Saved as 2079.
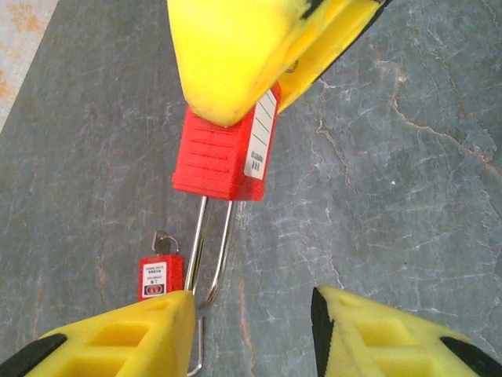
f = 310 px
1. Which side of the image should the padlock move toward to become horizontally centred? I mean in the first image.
Right
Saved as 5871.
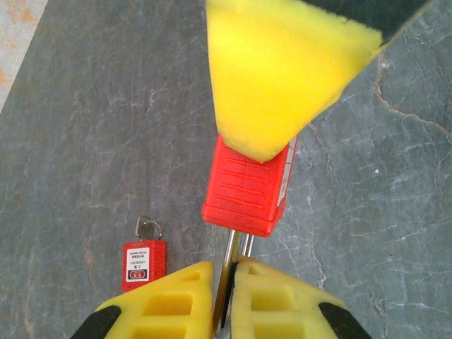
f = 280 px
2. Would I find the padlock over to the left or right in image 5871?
Left
